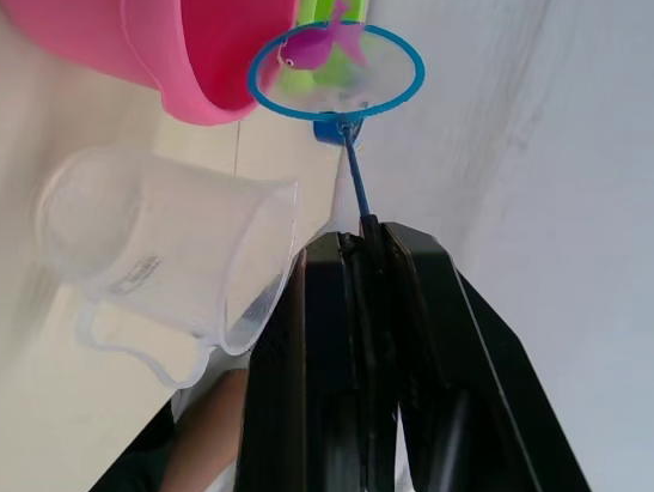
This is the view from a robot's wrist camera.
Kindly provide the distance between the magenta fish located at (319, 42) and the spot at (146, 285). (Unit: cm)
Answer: approx. 14.3 centimeters
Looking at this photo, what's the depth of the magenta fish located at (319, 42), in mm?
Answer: approx. 206 millimeters
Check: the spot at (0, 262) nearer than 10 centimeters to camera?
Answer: nope
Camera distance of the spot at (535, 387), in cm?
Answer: approx. 6.3 centimeters
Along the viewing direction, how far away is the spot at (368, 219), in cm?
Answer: approx. 9.5 centimeters
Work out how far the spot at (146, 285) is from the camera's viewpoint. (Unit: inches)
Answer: approx. 9.2 inches
